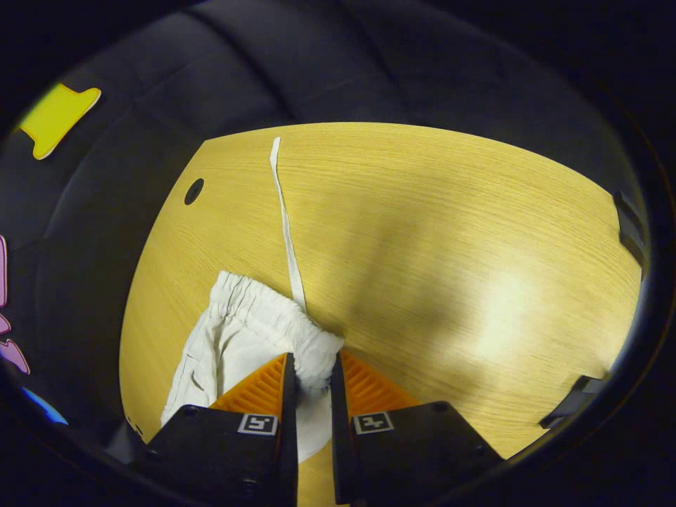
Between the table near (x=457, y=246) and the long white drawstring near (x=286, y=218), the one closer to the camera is the table.
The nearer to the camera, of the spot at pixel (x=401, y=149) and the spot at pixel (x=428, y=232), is the spot at pixel (x=428, y=232).
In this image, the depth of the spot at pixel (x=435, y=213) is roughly 135 millimeters.
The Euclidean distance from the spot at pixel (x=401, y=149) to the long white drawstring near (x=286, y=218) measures 119 millimeters.
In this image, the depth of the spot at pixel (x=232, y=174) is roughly 267 millimeters.
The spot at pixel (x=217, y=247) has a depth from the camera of 219 millimeters.
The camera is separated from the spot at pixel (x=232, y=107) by 355 millimeters.
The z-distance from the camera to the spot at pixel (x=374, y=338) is 124 millimeters.
